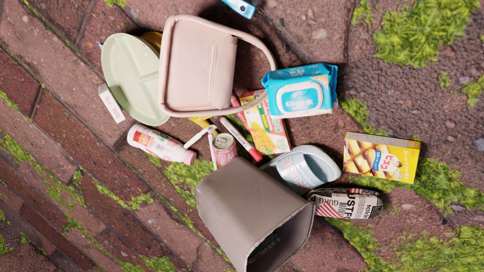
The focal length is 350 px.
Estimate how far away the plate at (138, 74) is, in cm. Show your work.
Opposite edges: (125, 33), (141, 122)
Physical size ≈ 21.4 cm
Apparent size = sqrt((141 - 125)^2 + (122 - 33)^2) = 90 px
Depth = focal length * physical size / apparent size = 350 * 21.4 / 90 = 83.2 cm
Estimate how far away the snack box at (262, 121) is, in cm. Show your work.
Opposite edges: (254, 90), (275, 153)
Physical size ≈ 15.0 cm
Apparent size = sqrt((275 - 254)^2 + (153 - 90)^2) = 66 px
Depth = focal length * physical size / apparent size = 350 * 15.0 / 66 = 79.5 cm
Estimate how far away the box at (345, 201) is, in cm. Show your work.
Opposite edges: (307, 199), (383, 202)
Physical size ≈ 16.9 cm
Apparent size = sqrt((383 - 307)^2 + (202 - 199)^2) = 76 px
Depth = focal length * physical size / apparent size = 350 * 16.9 / 76 = 77.8 cm
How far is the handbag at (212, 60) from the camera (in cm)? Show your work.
Opposite edges: (159, 66), (277, 66)
Physical size ≈ 23.2 cm
Apparent size = 277 - 159 = 118 px
Depth = focal length * physical size / apparent size = 350 * 23.2 / 118 = 68.8 cm
